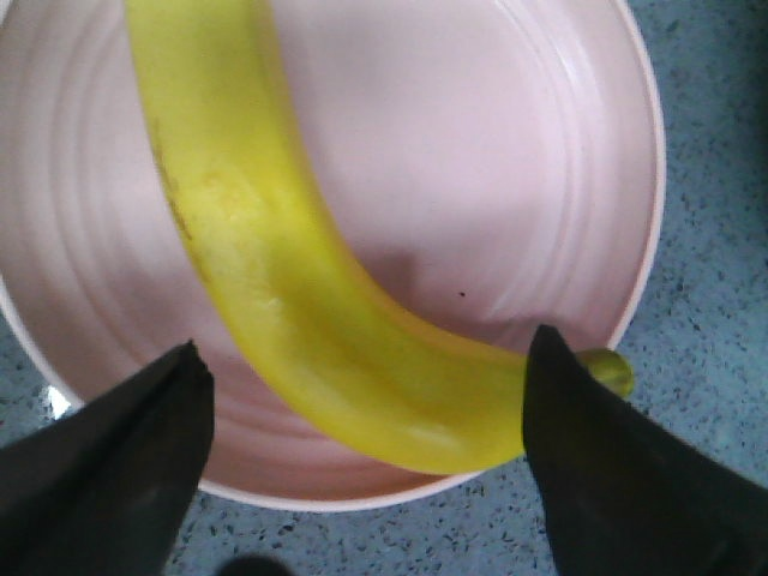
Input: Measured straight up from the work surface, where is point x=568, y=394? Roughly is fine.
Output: approx. 10 cm
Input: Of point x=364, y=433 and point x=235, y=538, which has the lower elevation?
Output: point x=235, y=538
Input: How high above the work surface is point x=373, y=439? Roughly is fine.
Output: approx. 5 cm
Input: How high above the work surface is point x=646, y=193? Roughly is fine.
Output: approx. 2 cm
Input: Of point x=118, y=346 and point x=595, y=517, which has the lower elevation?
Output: point x=118, y=346
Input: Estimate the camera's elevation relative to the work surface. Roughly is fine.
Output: approx. 19 cm
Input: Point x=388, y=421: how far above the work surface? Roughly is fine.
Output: approx. 5 cm
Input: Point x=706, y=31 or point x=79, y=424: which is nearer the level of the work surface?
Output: point x=706, y=31
